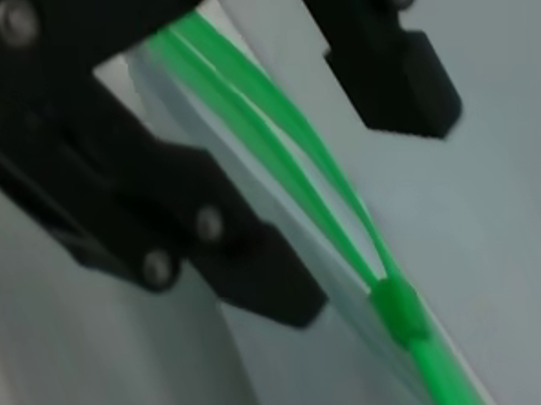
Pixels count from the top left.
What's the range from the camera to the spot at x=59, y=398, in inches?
Looking through the camera, the spot at x=59, y=398 is about 12.5 inches away.
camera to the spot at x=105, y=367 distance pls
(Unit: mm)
Along the camera's viewing axis, the spot at x=105, y=367 is 334 millimeters out.
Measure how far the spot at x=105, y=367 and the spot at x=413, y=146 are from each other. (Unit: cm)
distance from the spot at x=105, y=367 to the spot at x=413, y=146 is roughly 18.4 centimeters
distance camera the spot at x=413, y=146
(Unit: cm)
Measured from the camera, the spot at x=413, y=146 is 46.3 centimeters away.
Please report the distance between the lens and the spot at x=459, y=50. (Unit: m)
In this image, the depth of the spot at x=459, y=50 is roughly 0.445 meters.
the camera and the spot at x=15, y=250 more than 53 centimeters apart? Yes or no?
no
